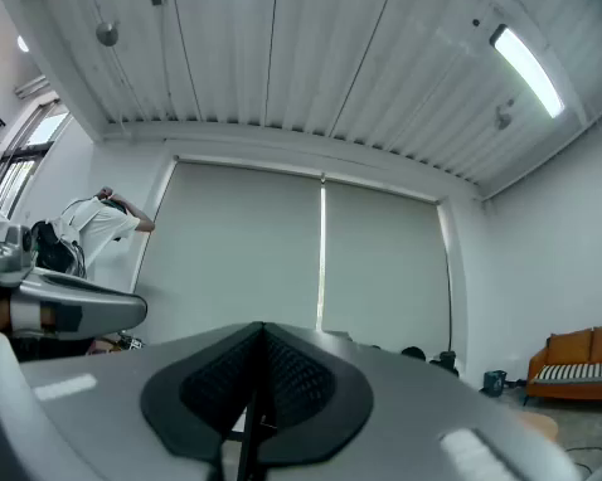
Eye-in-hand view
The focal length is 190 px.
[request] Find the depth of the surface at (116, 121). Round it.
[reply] around 139 centimeters
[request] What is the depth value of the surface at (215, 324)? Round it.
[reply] around 143 centimeters
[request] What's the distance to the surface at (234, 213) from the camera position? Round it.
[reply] around 174 centimeters
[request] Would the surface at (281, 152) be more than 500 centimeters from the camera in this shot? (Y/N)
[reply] N
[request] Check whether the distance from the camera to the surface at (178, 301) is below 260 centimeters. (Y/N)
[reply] Y
